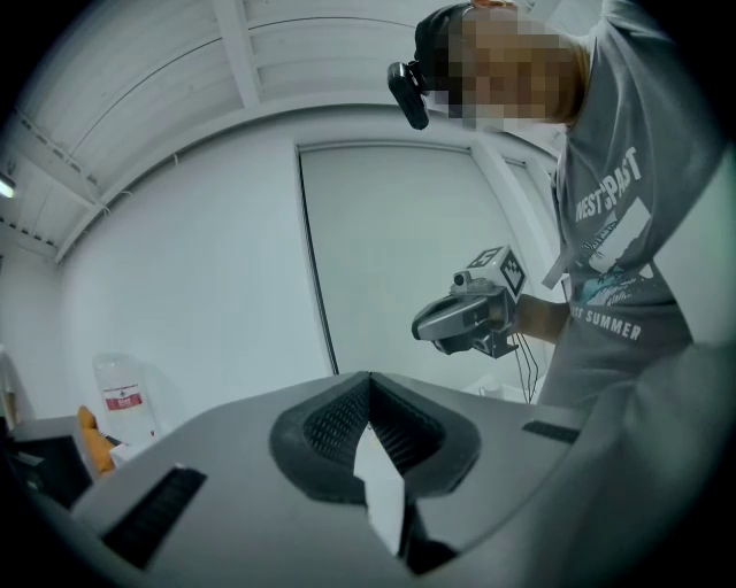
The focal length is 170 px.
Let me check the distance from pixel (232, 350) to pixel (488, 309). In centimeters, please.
I'd say 87.1 cm.
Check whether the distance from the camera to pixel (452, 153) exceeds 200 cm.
no
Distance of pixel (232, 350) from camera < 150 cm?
yes
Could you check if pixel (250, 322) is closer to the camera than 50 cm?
no
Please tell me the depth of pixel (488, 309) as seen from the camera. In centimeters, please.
Close to 20.0 cm.
